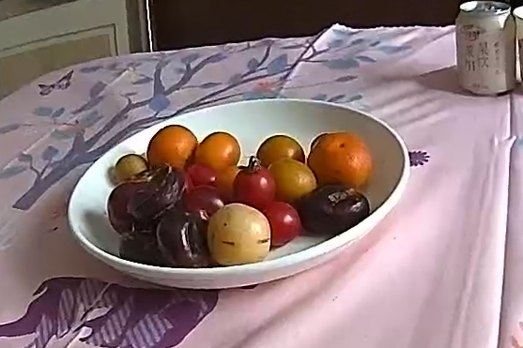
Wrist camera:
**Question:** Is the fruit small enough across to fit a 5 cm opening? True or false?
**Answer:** true

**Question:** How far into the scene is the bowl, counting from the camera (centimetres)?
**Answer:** approx. 46.1 cm

